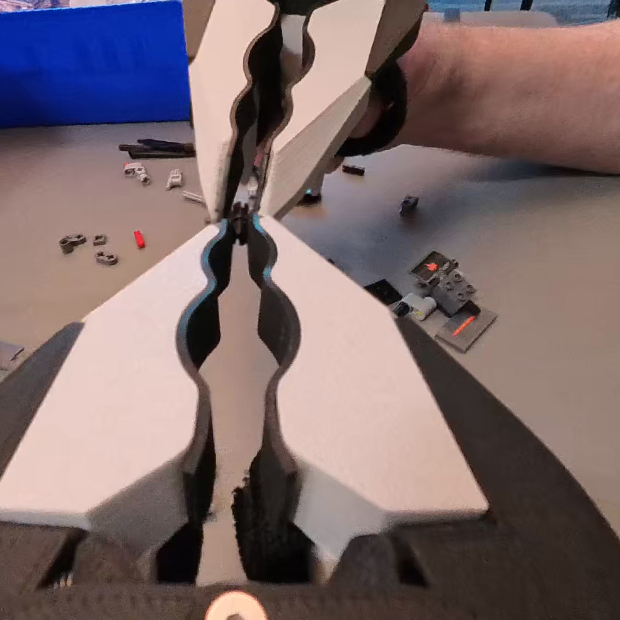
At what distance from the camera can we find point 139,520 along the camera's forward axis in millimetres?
67

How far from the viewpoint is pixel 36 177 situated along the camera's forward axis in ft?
1.23

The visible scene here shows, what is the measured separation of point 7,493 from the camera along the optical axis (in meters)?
0.06

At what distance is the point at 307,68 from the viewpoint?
16.9 centimetres

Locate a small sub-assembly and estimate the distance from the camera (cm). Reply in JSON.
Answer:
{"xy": [443, 302], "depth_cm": 27.5}

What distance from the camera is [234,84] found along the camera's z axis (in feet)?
0.54

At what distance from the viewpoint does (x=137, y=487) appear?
6.5 cm

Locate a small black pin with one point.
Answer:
[241,217]

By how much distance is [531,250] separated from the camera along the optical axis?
31.9 cm

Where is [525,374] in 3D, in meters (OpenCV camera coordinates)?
(0.095, 0.028, 0.257)

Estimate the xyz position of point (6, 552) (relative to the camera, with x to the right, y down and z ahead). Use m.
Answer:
(-0.036, 0.028, 0.056)

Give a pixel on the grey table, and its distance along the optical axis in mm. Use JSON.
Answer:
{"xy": [617, 423], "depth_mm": 241}

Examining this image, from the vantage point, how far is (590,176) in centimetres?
37.0
